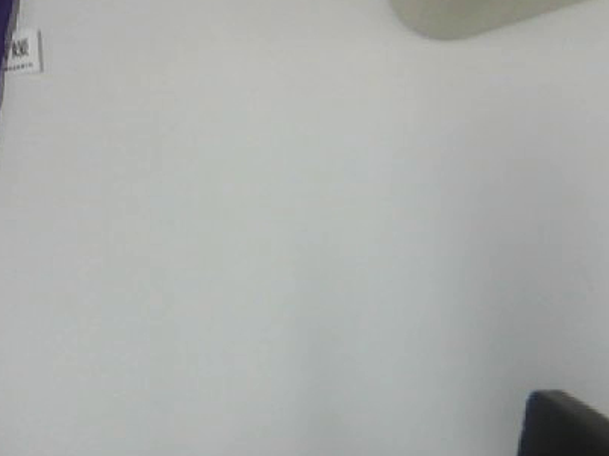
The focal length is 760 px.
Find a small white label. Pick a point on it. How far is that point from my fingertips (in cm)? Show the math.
Where the fingertips would meet: pixel (248, 451), depth ≈ 12.0 cm
Small white label: pixel (23, 52), depth ≈ 40.0 cm
Ahead = object depth - fingertip depth = 40.0 - 12.0 = 28.0 cm
Right of the fingertips ≈ -11.7 cm
Down from the fingertips ≈ -13.7 cm
Total distance = √(ahead² + right² + down²) = √(28.0² + (-11.7)² + (-13.7)²) = 33.3 cm
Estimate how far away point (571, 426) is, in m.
0.104
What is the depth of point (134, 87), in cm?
39.8
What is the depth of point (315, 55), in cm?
40.6
